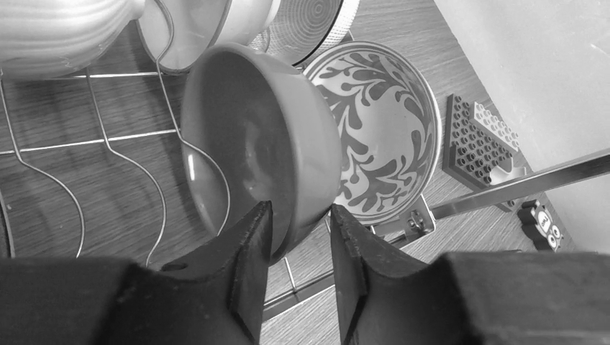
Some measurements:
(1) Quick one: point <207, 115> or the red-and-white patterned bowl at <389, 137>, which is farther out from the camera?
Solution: the red-and-white patterned bowl at <389, 137>
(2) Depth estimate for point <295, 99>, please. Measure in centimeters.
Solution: ~12.1 centimeters
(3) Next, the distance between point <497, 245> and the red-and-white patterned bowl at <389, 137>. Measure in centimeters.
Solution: ~27.0 centimeters
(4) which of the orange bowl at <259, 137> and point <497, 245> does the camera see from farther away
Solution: point <497, 245>
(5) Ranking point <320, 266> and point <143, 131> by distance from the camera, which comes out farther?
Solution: point <320, 266>
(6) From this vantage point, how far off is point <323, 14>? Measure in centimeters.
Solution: ~21.3 centimeters
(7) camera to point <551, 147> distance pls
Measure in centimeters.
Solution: ~48.0 centimeters
